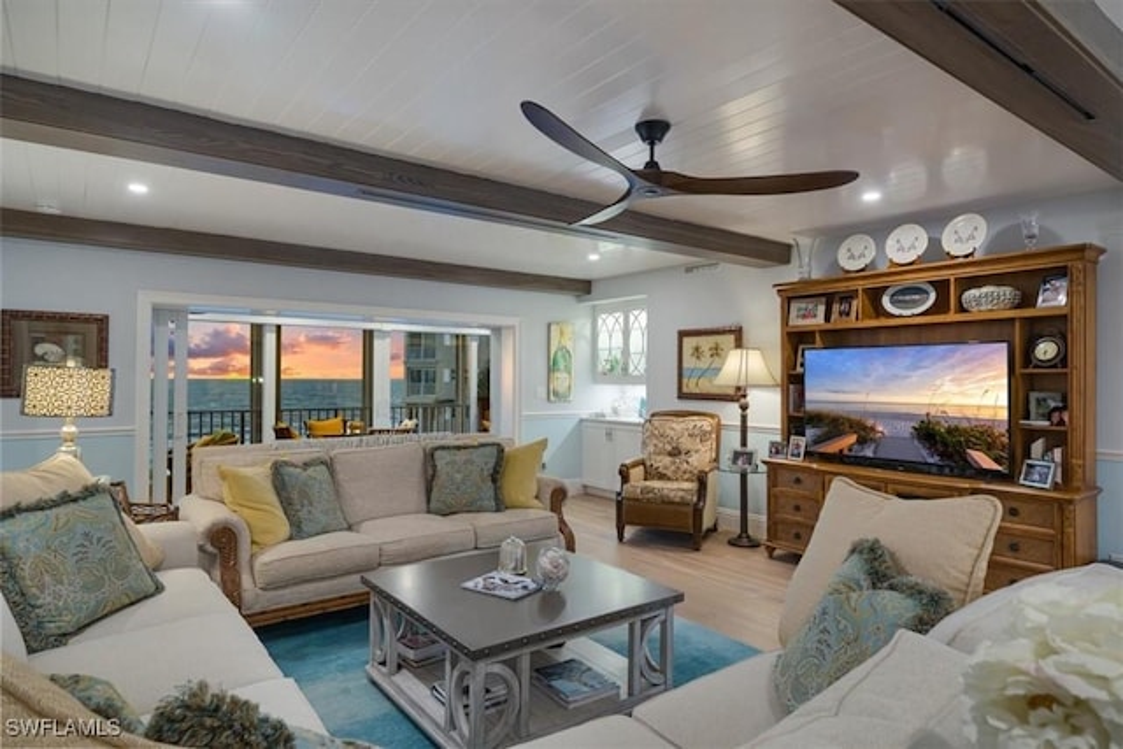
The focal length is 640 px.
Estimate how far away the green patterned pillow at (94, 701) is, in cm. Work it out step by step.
Edges: (51, 674), (140, 734)
Real size ≈ 17.9 cm
Apparent size = √((140 - 51)² + (734 - 674)²) = 107 px
Distance = focal length · real size / apparent size = 640 · 17.9 / 107 = 107.1 cm
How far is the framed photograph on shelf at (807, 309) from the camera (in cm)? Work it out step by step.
Edges: (787, 310), (826, 310)
Real size ≈ 29.1 cm
Apparent size = 826 - 787 = 39 px
Distance = focal length · real size / apparent size = 640 · 29.1 / 39 = 477.5 cm
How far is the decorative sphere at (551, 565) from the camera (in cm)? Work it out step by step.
Edges: (553, 546), (553, 589)
Real size ≈ 18.6 cm
Apparent size = 589 - 546 = 43 px
Distance = focal length · real size / apparent size = 640 · 18.6 / 43 = 276.8 cm
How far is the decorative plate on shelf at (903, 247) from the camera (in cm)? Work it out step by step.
Edges: (884, 243), (928, 243)
Real size ≈ 29.5 cm
Apparent size = 928 - 884 = 44 px
Distance = focal length · real size / apparent size = 640 · 29.5 / 44 = 429.1 cm
